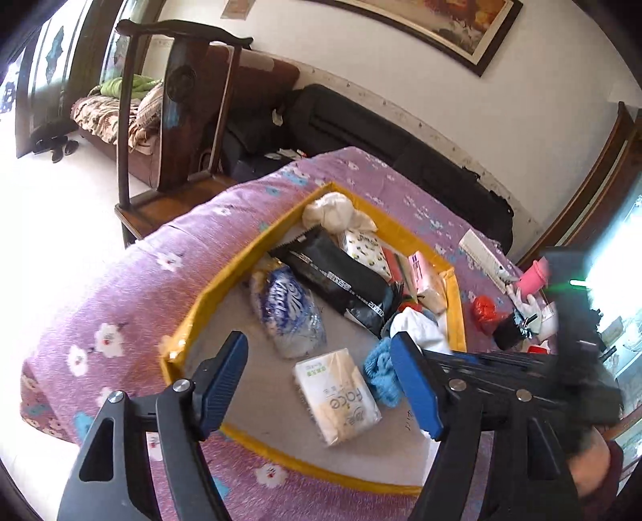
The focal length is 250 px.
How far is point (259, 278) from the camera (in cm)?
19.2
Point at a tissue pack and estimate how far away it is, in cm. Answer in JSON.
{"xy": [339, 395], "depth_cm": 15.5}
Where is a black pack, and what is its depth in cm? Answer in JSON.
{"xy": [341, 281], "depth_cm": 22.4}
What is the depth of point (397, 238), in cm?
35.0
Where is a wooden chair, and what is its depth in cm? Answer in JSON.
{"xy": [177, 120], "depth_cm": 50.7}
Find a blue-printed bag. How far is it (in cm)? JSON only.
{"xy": [287, 311], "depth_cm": 17.7}
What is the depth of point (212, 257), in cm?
20.3
